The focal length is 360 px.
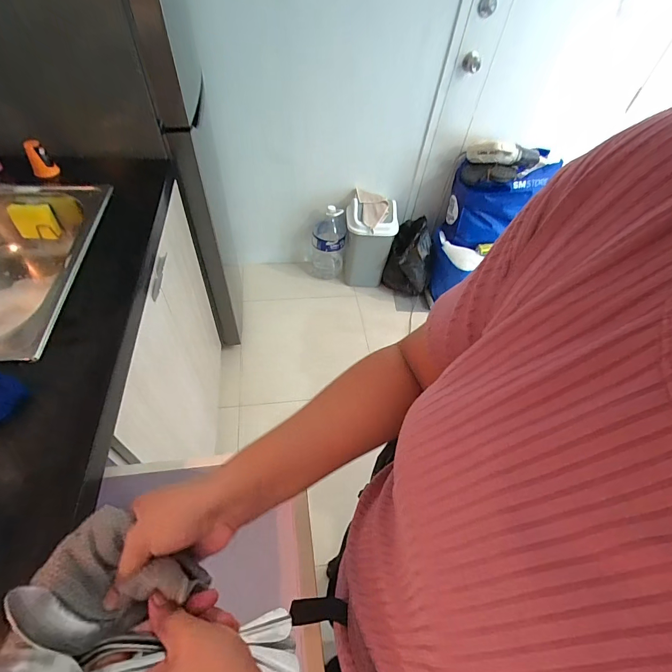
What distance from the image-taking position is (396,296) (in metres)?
1.85

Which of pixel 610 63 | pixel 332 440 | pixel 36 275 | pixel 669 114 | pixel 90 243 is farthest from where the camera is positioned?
pixel 610 63

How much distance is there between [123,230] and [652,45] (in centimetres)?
183.2

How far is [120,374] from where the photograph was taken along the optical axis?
1.887 feet

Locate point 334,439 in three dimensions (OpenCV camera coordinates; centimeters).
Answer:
(-0.2, 10.0, 34.4)

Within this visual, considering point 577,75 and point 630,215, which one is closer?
point 630,215

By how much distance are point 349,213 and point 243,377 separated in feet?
2.69

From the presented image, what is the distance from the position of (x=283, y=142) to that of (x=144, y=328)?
89.6cm

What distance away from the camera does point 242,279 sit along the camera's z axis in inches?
67.01

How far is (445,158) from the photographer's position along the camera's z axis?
1.52m

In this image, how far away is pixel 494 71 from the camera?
124.1 cm

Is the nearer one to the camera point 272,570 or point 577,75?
point 272,570

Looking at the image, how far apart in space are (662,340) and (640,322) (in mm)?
12

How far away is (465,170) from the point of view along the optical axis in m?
1.47

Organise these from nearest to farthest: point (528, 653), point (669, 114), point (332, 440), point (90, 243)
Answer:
point (528, 653), point (669, 114), point (332, 440), point (90, 243)

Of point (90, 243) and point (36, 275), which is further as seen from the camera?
point (36, 275)

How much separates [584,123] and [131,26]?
160.1 cm

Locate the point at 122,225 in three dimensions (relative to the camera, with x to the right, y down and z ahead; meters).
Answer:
(-0.466, -0.240, 0.781)

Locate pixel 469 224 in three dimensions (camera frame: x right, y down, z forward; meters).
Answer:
(0.572, -0.481, 1.539)

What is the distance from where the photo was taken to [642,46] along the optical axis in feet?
4.16

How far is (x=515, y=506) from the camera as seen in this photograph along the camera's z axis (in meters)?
0.19

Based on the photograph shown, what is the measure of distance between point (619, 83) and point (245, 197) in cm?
153.2

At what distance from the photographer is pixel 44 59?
0.80 meters
